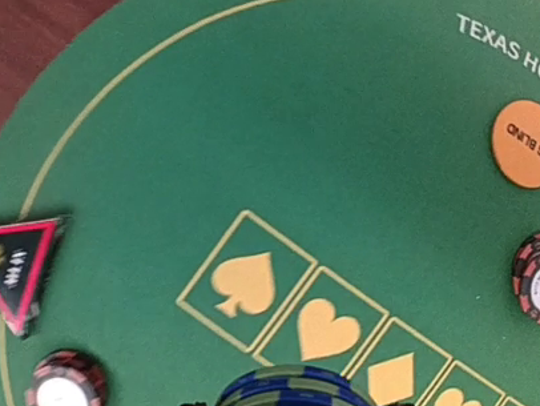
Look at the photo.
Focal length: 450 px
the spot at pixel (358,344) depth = 0.214 m
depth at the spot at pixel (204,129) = 0.215 m
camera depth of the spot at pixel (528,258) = 0.213 m
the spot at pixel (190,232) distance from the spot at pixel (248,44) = 0.097 m
